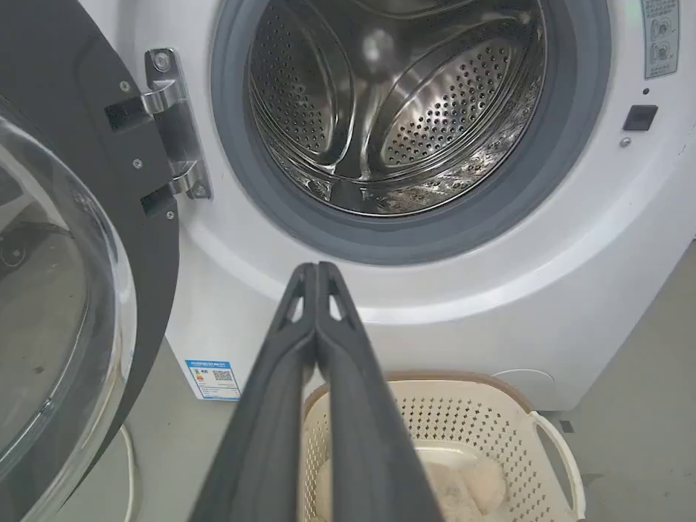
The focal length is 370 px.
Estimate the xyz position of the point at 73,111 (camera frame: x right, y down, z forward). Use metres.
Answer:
(-0.182, -0.099, 0.224)

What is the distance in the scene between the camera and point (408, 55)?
1.228 feet

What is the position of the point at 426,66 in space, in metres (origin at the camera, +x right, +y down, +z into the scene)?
(0.081, -0.204, 0.380)

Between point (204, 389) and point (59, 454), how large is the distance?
0.370 m

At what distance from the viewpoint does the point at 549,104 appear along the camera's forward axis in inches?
13.50

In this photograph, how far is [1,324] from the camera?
23.9 centimetres

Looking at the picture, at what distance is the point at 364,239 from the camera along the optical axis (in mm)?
429

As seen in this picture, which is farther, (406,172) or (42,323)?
(406,172)

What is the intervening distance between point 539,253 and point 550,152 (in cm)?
11.8

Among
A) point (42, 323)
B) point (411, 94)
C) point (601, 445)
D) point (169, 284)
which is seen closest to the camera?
point (42, 323)

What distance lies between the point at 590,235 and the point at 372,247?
22.8cm

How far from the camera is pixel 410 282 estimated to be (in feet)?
1.464

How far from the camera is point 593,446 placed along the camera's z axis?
57.8 cm

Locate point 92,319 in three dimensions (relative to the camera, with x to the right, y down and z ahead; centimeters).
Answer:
(-19.4, 4.5, 26.3)

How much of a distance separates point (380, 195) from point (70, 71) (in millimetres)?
332

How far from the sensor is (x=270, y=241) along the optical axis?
415 millimetres

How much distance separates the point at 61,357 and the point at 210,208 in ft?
0.628

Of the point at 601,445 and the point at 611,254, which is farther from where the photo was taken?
the point at 601,445

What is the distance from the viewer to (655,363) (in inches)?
27.22

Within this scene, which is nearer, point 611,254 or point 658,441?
point 611,254

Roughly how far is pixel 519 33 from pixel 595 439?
597 mm

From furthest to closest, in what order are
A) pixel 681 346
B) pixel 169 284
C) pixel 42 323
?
pixel 681 346, pixel 169 284, pixel 42 323

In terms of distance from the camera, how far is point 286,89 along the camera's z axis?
0.393 metres
